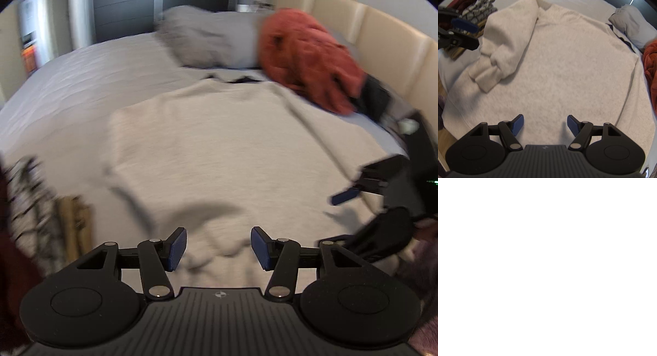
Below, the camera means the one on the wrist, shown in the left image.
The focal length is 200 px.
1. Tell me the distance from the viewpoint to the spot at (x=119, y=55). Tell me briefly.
Estimated at 757 mm.
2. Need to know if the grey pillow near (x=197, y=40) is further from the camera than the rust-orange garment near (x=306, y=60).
yes
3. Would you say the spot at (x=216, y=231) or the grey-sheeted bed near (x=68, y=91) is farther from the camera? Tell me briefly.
The grey-sheeted bed near (x=68, y=91) is farther.
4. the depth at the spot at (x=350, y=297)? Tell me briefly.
Its depth is about 48 mm.
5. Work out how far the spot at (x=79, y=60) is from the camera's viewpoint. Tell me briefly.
Its depth is about 766 mm.
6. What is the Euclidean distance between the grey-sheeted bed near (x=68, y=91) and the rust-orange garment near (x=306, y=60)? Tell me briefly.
Just about 795 mm.
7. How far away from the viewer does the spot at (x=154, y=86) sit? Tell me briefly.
The depth is 531 mm.
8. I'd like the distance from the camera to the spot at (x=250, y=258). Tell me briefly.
It's 240 mm away.
